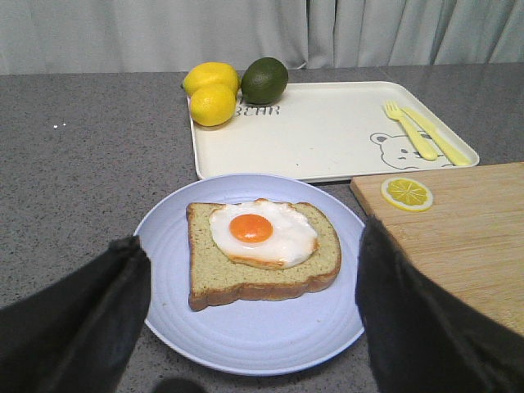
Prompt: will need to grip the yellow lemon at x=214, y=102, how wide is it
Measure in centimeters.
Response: Roughly 6.3 cm

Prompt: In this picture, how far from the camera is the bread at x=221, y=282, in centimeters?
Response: Roughly 33.7 cm

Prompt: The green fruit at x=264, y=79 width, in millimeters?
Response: Roughly 71 mm

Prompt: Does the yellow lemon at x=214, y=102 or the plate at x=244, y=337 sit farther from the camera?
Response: The yellow lemon

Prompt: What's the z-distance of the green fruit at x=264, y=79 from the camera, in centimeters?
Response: Roughly 60.6 cm

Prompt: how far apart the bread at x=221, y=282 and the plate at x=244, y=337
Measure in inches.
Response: Roughly 1.9 in

